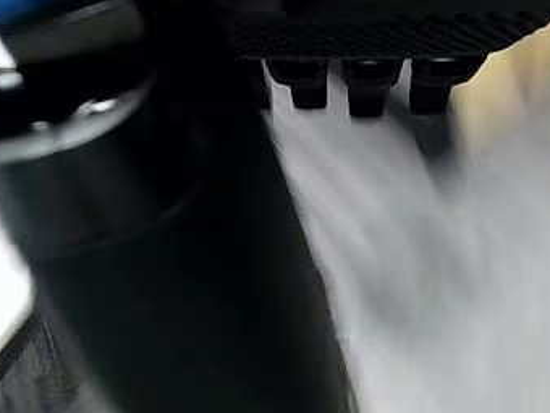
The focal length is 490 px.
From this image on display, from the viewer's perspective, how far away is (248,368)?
0.064 metres

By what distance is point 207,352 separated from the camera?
62 millimetres

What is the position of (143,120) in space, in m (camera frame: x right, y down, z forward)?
(-0.013, -0.008, 0.050)

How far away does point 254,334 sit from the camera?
0.063 metres

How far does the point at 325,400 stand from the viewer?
2.86 inches

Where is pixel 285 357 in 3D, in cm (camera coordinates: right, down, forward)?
(0.2, 2.0, 6.6)

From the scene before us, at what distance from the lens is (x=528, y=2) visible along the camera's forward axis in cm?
5.9

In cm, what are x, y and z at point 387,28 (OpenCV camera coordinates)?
(1.5, -2.4, 6.4)

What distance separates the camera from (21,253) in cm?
5.6

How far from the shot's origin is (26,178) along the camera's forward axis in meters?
0.051

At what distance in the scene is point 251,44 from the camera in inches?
2.69

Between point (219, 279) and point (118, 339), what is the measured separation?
0.013 m

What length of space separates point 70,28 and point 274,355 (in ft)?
0.145

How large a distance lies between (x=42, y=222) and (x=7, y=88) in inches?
0.53

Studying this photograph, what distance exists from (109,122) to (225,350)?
3.1cm

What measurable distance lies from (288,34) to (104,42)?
26mm

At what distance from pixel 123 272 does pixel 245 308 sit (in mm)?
15

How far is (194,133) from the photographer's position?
2.10 inches
